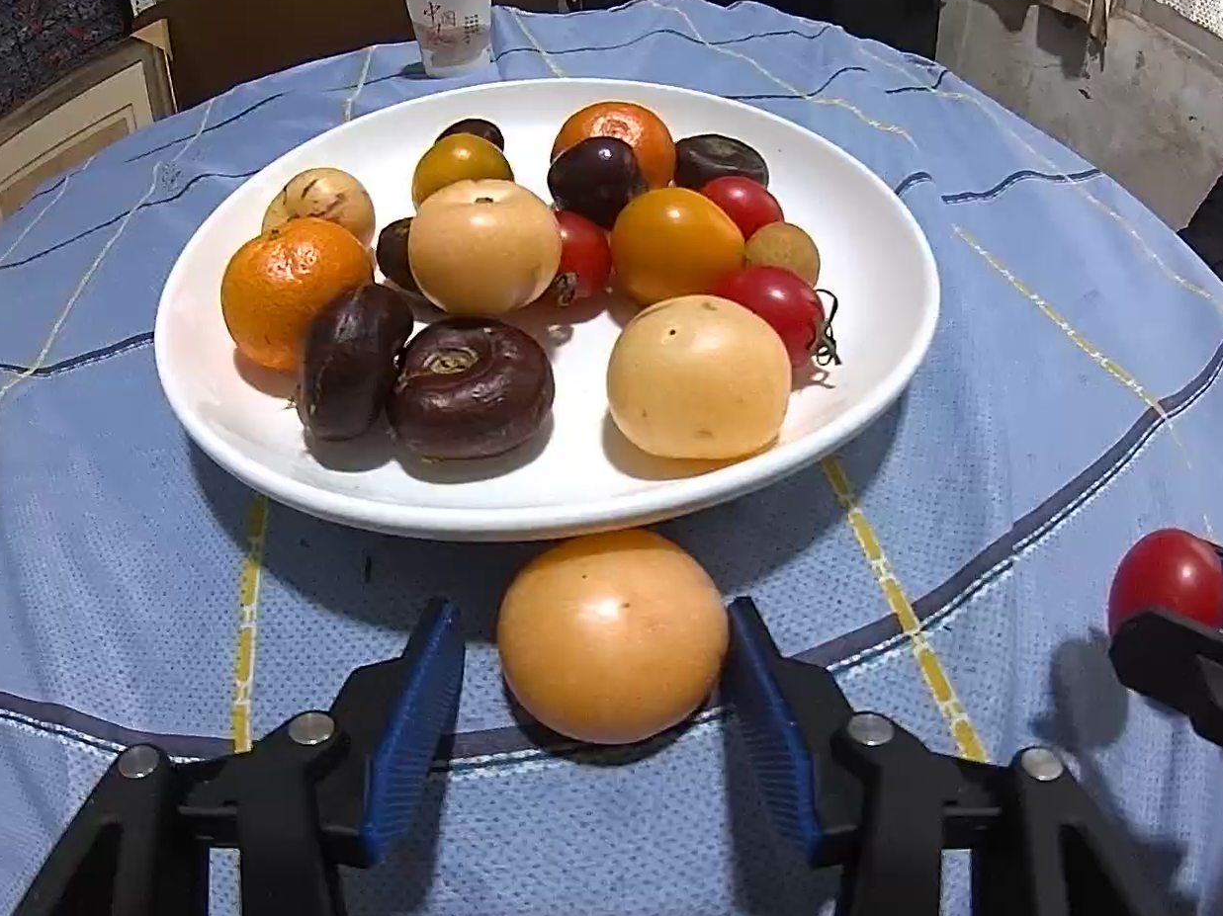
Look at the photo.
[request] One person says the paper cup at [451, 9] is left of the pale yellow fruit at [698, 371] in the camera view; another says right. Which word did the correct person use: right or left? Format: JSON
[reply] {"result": "left"}
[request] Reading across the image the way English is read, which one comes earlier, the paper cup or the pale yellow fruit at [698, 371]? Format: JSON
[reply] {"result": "the paper cup"}
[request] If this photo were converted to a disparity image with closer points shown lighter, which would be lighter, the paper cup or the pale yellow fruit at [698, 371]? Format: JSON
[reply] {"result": "the pale yellow fruit"}
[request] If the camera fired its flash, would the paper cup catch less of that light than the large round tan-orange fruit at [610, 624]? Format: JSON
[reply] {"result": "yes"}
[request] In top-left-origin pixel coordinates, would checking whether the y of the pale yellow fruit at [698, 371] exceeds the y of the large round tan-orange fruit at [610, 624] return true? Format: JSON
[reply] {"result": "no"}
